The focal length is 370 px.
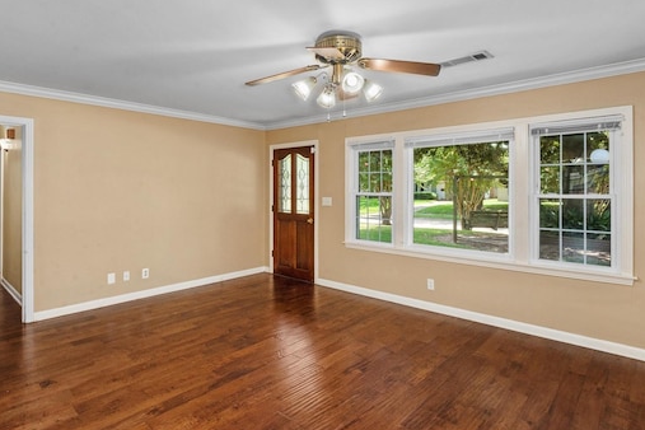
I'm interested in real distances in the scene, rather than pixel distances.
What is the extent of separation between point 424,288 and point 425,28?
3.05 meters

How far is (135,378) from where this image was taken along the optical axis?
2828 mm

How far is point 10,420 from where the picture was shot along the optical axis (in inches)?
89.4

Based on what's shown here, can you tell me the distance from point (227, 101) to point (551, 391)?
4.19 meters

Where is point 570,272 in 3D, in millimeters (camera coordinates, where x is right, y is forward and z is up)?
(2326, 3635, -533)

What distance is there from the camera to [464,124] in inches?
164

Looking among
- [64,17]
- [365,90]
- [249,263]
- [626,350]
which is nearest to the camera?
[64,17]

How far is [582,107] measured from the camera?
3.48 meters

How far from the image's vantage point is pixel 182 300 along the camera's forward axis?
15.4ft

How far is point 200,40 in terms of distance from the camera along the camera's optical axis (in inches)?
101

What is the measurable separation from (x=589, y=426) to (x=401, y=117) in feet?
11.2

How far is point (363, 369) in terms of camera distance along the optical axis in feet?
10.1

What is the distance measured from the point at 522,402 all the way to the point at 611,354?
1.42 metres

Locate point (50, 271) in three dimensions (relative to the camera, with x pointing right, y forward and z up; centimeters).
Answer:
(-303, 398, -62)

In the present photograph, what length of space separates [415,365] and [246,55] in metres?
2.90

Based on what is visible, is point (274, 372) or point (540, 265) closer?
point (274, 372)

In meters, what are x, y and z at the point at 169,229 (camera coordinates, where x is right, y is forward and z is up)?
(-2.13, 5.02, -0.19)

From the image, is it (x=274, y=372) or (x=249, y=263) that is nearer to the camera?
(x=274, y=372)

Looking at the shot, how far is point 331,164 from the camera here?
212 inches

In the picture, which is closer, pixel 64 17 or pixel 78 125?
pixel 64 17

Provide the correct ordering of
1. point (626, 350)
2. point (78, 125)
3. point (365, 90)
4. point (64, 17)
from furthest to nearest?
point (78, 125) → point (626, 350) → point (365, 90) → point (64, 17)

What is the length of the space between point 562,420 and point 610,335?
1.45m

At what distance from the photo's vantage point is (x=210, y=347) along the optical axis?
339cm
